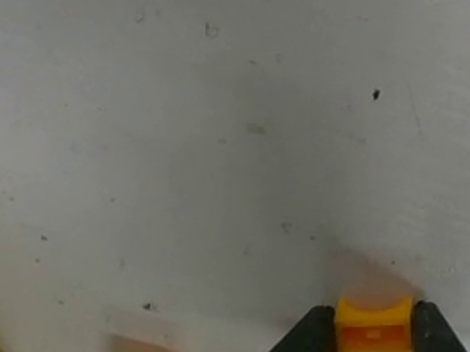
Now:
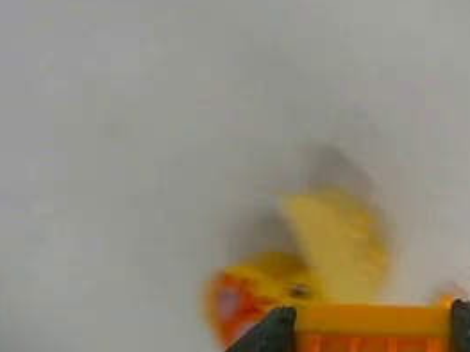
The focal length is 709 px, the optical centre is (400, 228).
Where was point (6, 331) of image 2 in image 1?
out of view
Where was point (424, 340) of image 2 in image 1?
moved
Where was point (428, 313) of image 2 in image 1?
moved
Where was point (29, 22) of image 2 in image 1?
out of view
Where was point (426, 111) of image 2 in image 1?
out of view
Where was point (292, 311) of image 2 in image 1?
on the gripper
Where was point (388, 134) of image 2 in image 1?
out of view
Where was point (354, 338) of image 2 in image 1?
moved
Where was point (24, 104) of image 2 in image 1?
out of view
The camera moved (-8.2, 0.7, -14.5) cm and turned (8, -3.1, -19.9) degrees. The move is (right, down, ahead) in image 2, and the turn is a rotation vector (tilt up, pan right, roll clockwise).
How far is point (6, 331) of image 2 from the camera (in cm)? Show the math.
In image 1: out of view, so can't triangulate
Depth by eye ≈ 36.7 cm
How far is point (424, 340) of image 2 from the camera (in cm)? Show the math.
In image 1: it moved, so can't triangulate
Depth by eye ≈ 13.8 cm
